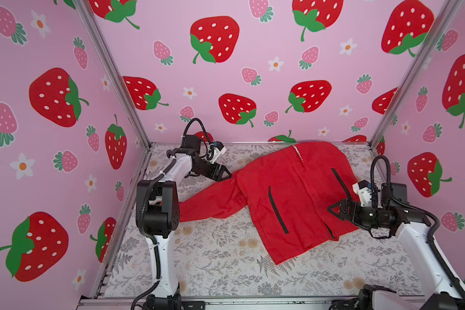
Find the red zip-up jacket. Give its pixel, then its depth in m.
(288, 193), 0.964 m
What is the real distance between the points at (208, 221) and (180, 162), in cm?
35.0
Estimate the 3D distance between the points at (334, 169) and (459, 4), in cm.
66.9
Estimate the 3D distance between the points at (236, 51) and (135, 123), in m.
0.585
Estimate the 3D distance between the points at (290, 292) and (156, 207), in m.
0.531
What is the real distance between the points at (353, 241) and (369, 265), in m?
0.093
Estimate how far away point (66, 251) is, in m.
0.717
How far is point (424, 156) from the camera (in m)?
0.915
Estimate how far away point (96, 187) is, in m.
0.854
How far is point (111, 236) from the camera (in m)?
0.956
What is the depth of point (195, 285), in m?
0.809
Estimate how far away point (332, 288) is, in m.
0.802
